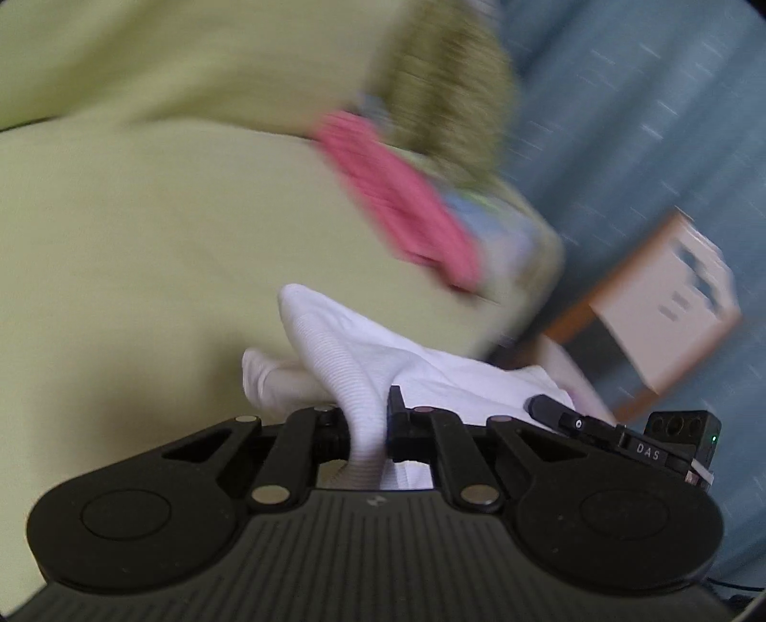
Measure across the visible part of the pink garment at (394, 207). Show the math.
Real size ≈ 11.6 cm
Edges: (376, 222), (428, 182)
Apparent size = √((428 - 376)² + (222 - 182)²) = 66 px
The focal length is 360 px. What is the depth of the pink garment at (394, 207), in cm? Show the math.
Depth = focal length × real size / apparent size = 360 × 11.6 / 66 = 63.3 cm
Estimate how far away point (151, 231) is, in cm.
32.3
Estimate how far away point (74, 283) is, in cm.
22.9
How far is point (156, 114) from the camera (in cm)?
37.8
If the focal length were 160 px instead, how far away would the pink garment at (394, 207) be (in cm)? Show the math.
Depth = focal length × real size / apparent size = 160 × 11.6 / 66 = 28.1 cm
